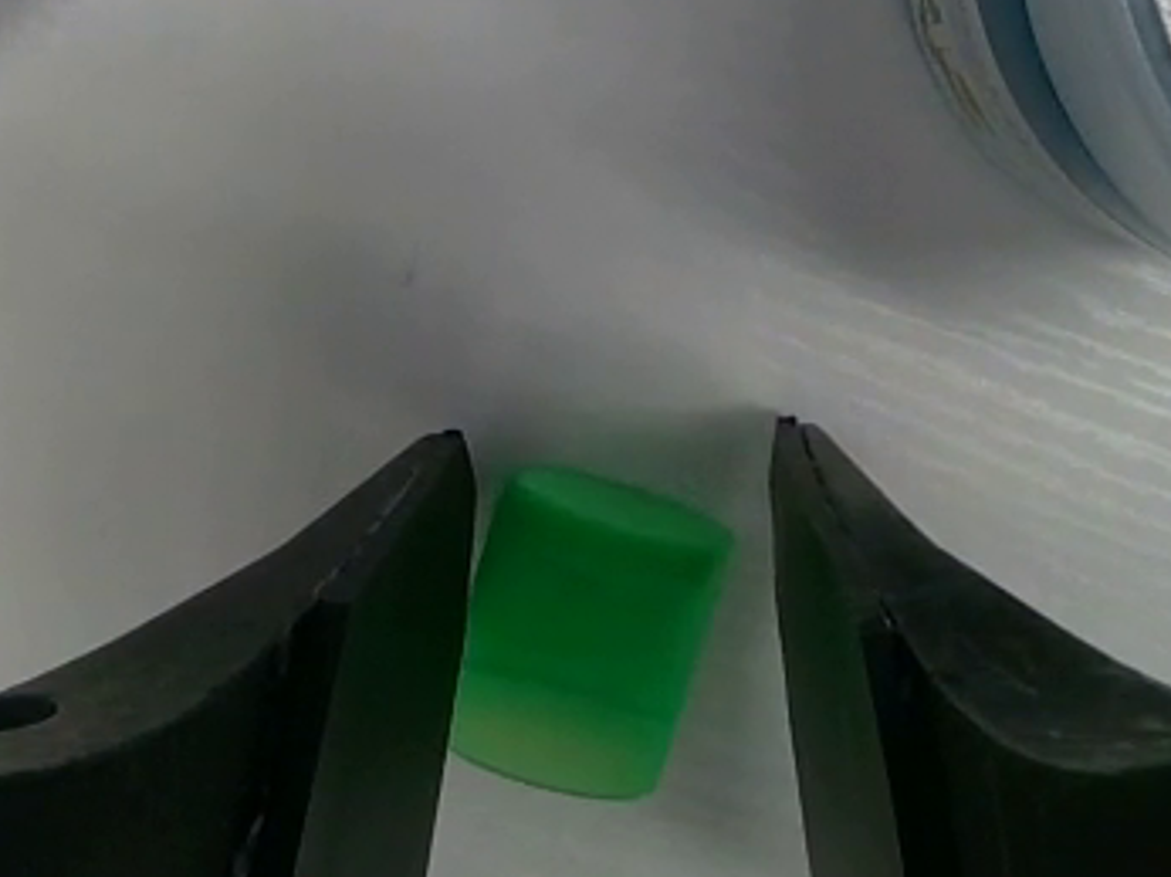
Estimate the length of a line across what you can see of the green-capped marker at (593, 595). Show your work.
Actual size ≈ 3.4 cm
Opposite edges: (535, 784), (626, 490)
Size in pixels = √((626 − 535)² + (784 − 490)²) = 308 px
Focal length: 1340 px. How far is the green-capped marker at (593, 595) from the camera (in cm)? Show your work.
Depth = focal length × actual size / size in pixels = 1340 × 3.4 / 308 = 14.8 cm
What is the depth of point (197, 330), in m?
0.151
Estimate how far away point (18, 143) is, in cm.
14.8
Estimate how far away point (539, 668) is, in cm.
14.3
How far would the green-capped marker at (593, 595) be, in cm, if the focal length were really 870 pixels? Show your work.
Depth = focal length × actual size / size in pixels = 870 × 3.4 / 308 = 9.6 cm
